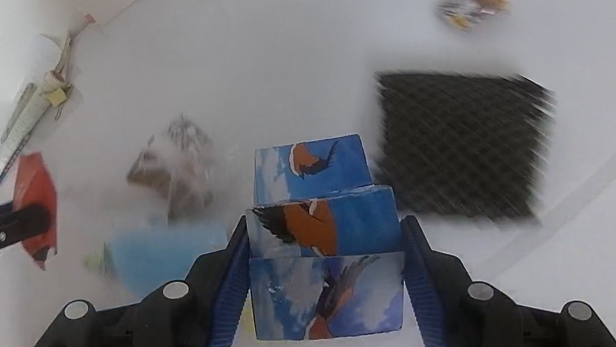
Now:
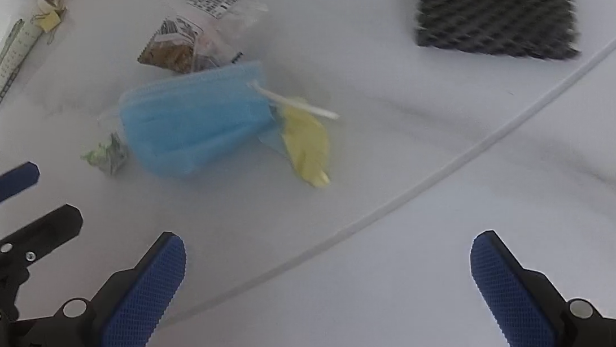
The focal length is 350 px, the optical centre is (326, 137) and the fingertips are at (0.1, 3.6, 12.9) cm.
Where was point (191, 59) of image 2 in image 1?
[170, 192]
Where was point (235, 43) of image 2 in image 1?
[206, 183]
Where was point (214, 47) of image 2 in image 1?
[188, 184]
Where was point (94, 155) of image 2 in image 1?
[91, 261]
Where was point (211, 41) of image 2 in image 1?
[185, 179]
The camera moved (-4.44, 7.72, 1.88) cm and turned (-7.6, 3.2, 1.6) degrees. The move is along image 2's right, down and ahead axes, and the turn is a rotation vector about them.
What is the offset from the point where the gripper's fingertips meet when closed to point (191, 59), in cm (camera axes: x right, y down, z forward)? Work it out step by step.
Match in image 1: (170, 192)
Lens distortion: too large to triangulate
Depth by eye ≈ 26.2 cm
Right of the camera ≈ -10.9 cm
Down from the camera ≈ -6.3 cm
Offset = (right, down, depth) − fingertips = (-10.9, -6.3, 26.2) − (0.1, 3.6, 12.9) = (-11.0, -9.9, 13.3) cm
Would closing now pinch that exact spot? no
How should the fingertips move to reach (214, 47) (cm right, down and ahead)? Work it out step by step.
Match in image 1: (188, 184)
Lens distortion: too large to triangulate
Depth by eye ≈ 24.8 cm
Right of the camera ≈ -8.5 cm
Down from the camera ≈ -6.8 cm
Offset = (right, down, depth) − fingertips = (-8.5, -6.8, 24.8) − (0.1, 3.6, 12.9) = (-8.6, -10.4, 11.9) cm
Would closing now pinch that exact spot? no
